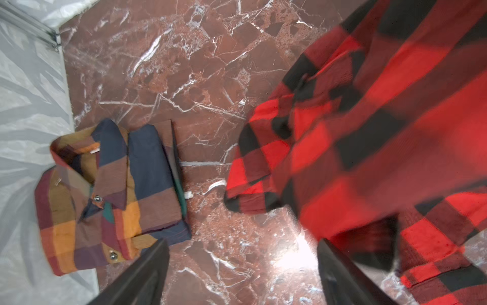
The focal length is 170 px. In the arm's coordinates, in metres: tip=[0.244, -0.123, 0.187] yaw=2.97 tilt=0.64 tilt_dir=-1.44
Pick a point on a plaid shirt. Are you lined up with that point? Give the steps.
Plaid shirt: at (110, 203)
Spot straight below the gripper: (265, 203)
Gap right in the picture ≈ -0.268 m
Gap up in the picture ≈ -0.004 m
Picture right, in the arm's axes = (cos(yaw), sin(yaw)) = (cos(2.97), sin(2.97)) = (-0.985, 0.171)
Picture up, in the arm's axes = (-sin(yaw), cos(yaw)) = (-0.171, -0.985)
Move = gap right × picture right + gap up × picture up = -0.268 × (-0.985, 0.171) + (-0.004) × (-0.171, -0.985) = (0.265, -0.042) m
Target = tip + move = (0.244, -0.123) + (0.265, -0.042) = (0.509, -0.165) m
Length of the move = √(0.265² + (-0.042)²) = 0.268 m
Lined up (within 0.02 m)? 0.268 ≥ 0.02, so no
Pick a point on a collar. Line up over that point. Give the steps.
Collar: at (105, 137)
Spot straight below the gripper: (265, 203)
Gap right in the picture ≈ -0.271 m
Gap up in the picture ≈ 0.104 m
Picture right, in the arm's axes = (cos(yaw), sin(yaw)) = (cos(2.97), sin(2.97)) = (-0.985, 0.171)
Picture up, in the arm's axes = (-sin(yaw), cos(yaw)) = (-0.171, -0.985)
Move = gap right × picture right + gap up × picture up = -0.271 × (-0.985, 0.171) + 0.104 × (-0.171, -0.985) = (0.249, -0.149) m
Target = tip + move = (0.244, -0.123) + (0.249, -0.149) = (0.493, -0.272) m
Length of the move = √(0.249² + (-0.149)²) = 0.290 m
Lined up before the move (within 0.02 m)? 0.290 ≥ 0.02, so no
